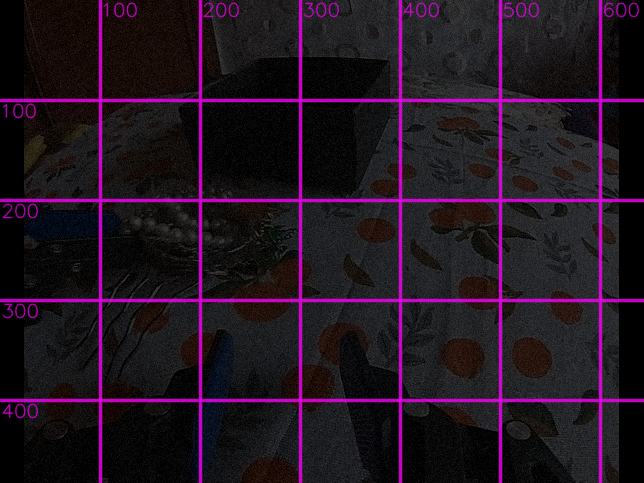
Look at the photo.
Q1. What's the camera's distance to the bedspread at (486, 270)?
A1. Close to 16.9 cm.

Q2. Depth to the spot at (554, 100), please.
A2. Approximately 165.9 cm.

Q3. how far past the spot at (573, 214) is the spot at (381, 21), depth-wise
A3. It's 154.5 cm deeper.

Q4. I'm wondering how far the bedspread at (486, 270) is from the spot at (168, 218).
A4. Close to 17.1 cm.

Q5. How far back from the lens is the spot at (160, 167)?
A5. I'd estimate 27.1 cm.

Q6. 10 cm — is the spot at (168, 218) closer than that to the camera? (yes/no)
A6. No.

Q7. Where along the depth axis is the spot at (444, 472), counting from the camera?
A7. It's roughly 5.4 cm from the lens.

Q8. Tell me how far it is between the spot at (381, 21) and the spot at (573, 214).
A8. I'd say 201.5 cm.

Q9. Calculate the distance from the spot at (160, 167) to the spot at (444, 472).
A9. Somewhere around 29.2 cm.

